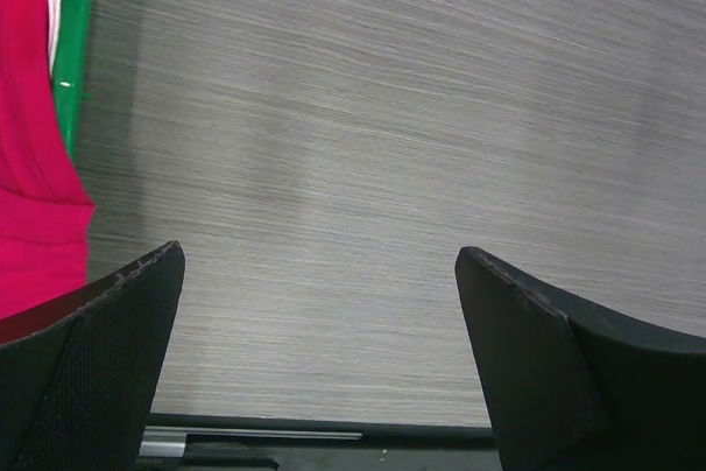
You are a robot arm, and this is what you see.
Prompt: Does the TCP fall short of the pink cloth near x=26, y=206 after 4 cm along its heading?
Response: Yes

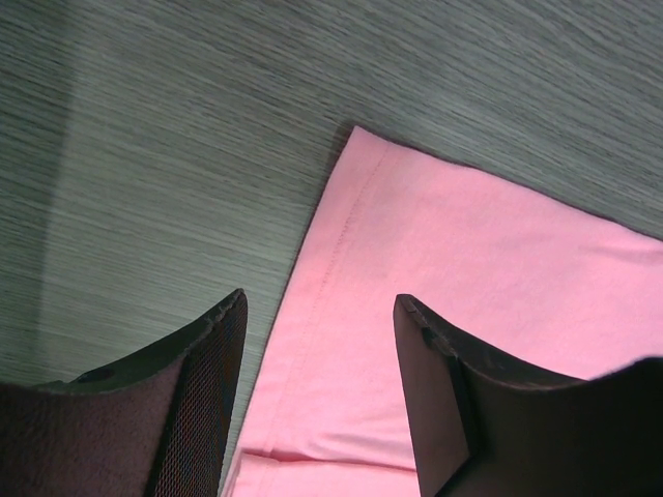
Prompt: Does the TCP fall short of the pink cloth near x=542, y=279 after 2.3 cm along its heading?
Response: Yes

